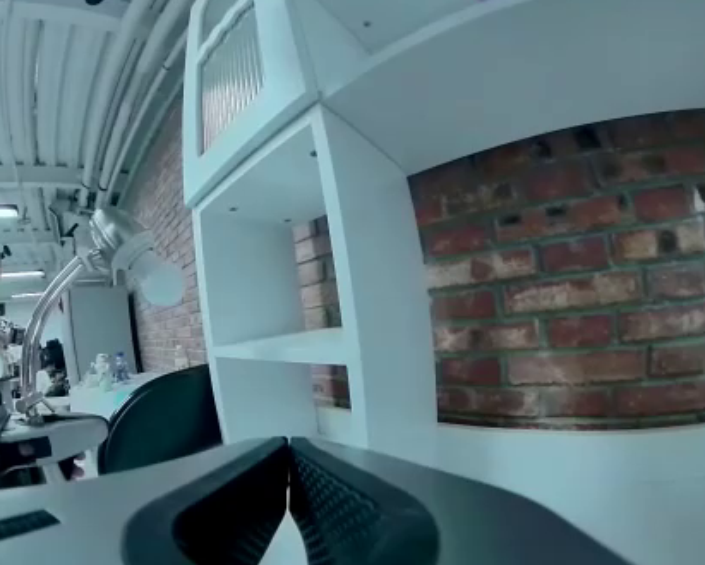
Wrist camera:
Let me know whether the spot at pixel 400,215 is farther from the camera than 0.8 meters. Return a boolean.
False
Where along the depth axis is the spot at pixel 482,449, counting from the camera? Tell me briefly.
Roughly 0.359 meters.
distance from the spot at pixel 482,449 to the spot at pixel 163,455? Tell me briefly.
The distance is about 0.519 meters.
